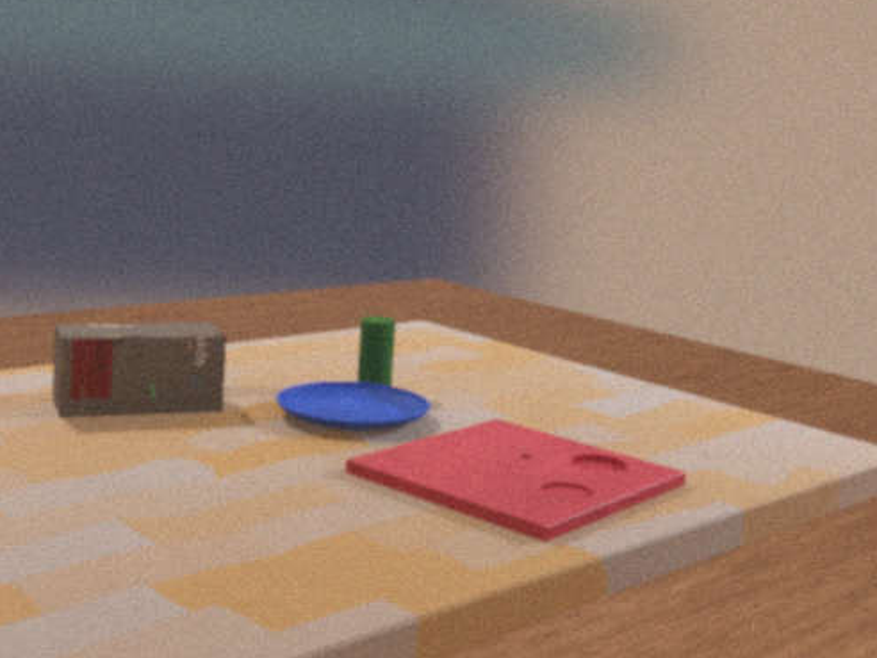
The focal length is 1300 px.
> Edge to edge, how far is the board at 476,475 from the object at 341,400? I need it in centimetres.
4
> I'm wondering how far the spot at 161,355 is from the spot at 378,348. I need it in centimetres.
20
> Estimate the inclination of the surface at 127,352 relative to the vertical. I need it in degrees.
0
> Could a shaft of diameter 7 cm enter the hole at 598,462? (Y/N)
N
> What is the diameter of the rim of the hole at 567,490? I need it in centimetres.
4
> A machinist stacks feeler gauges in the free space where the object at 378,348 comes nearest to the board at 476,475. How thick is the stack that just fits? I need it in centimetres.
13
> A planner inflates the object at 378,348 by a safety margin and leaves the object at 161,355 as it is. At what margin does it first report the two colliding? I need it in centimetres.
13
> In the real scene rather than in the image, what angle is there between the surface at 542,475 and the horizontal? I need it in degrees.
2
